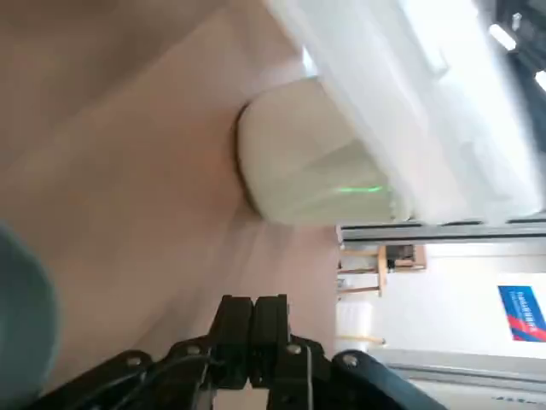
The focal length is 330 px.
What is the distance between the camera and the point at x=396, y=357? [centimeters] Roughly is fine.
The point at x=396, y=357 sits about 300 cm away.
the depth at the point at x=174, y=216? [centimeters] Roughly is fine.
Somewhere near 20 cm.
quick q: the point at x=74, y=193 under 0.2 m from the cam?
yes
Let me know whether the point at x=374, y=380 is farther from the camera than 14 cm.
no
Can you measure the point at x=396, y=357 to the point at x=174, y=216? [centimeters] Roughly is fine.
About 332 cm, straight-line.
